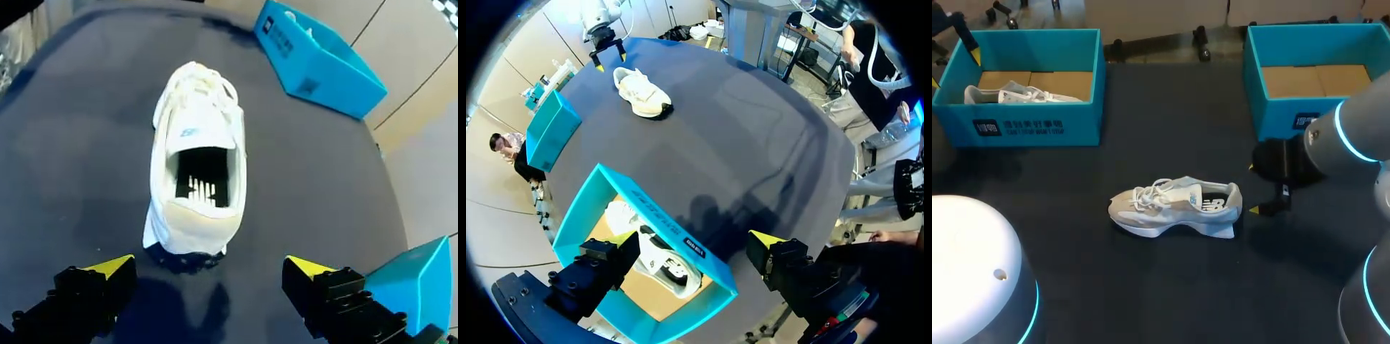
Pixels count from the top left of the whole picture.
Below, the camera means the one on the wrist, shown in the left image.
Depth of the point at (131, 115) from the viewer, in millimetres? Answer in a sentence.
The point at (131, 115) sits about 278 millimeters away.

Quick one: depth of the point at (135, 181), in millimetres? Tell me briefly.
Somewhere near 235 millimeters.

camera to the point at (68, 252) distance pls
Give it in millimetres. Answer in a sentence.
The camera is 165 millimeters from the point at (68, 252).

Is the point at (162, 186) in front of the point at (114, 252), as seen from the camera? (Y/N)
Y

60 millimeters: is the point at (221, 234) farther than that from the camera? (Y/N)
Y

